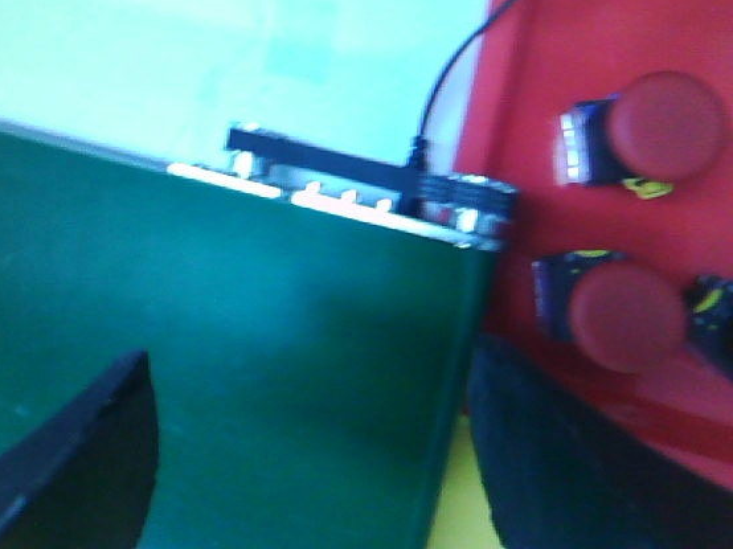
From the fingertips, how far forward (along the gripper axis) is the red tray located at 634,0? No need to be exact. 21 cm
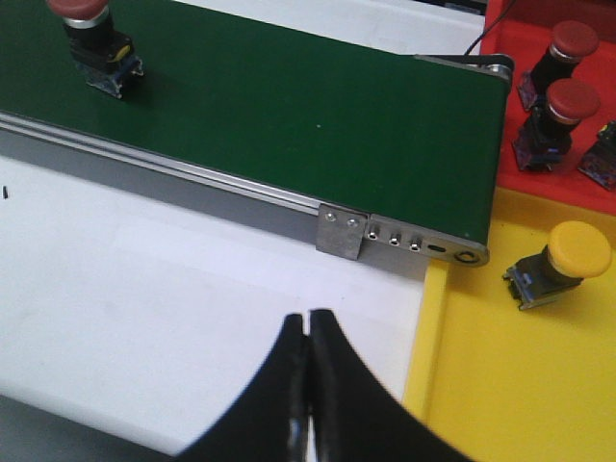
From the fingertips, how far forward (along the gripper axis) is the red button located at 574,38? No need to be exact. 31 cm
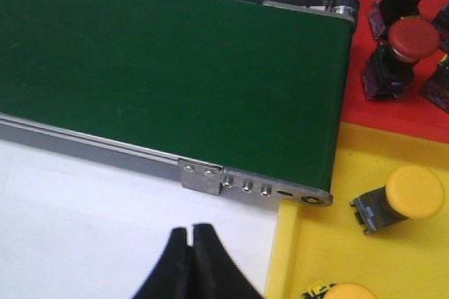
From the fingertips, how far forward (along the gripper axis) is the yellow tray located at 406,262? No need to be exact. 18 cm
